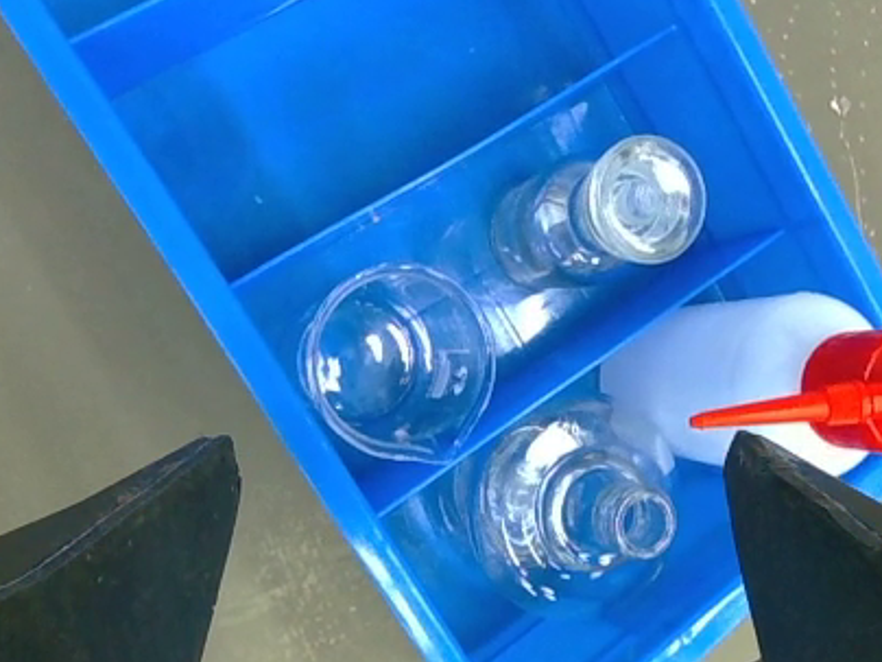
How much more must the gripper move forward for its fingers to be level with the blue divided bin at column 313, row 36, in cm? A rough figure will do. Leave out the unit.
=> 21
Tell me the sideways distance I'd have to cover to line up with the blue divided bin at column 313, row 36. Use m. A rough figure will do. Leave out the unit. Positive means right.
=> -0.06
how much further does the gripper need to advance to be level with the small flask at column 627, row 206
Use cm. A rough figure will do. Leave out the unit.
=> 11
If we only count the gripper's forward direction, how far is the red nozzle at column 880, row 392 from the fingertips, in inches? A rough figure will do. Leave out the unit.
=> 2
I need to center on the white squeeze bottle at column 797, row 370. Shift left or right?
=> right
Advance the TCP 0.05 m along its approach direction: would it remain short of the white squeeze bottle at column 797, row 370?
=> Yes.
